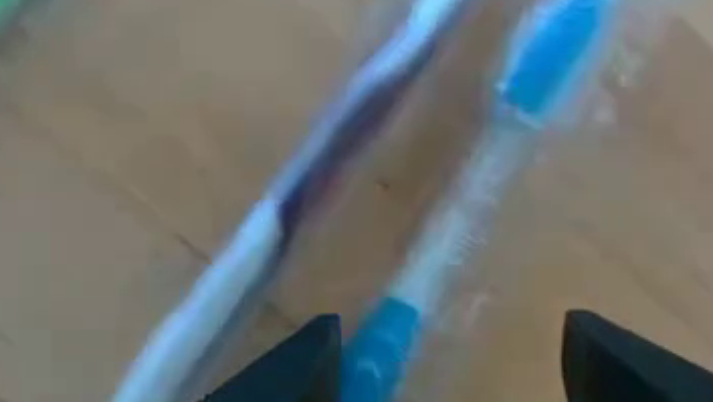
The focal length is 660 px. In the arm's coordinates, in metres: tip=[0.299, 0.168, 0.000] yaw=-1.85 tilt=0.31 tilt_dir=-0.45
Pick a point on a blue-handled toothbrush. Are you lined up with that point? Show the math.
Blue-handled toothbrush: pixel (427, 271)
Going straight down, the gripper lands at: (456, 331)
Error right in the picture ≈ -0.005 m
Error up in the picture ≈ 0.011 m
Picture right, in the arm's axes = (cos(yaw), sin(yaw)) = (cos(-1.85), sin(-1.85)) = (-0.276, -0.961)
Picture up, in the arm's axes = (-sin(yaw), cos(yaw)) = (0.961, -0.276)
Move = error right * picture right + error up * picture up = -0.005 * (-0.276, -0.961) + 0.011 * (0.961, -0.276) = (0.012, 0.002) m
Goal = tip + move = (0.299, 0.168) + (0.012, 0.002) = (0.311, 0.170) m
Length of the move = sqrt(0.012^2 + 0.002^2) = 0.012 m
Lined up (within 0.02 m)? 0.012 < 0.02, so yes
